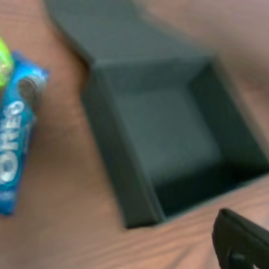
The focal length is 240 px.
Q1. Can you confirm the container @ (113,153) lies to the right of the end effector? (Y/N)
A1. Y

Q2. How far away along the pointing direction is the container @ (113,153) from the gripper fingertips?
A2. Something like 17.3 centimetres.

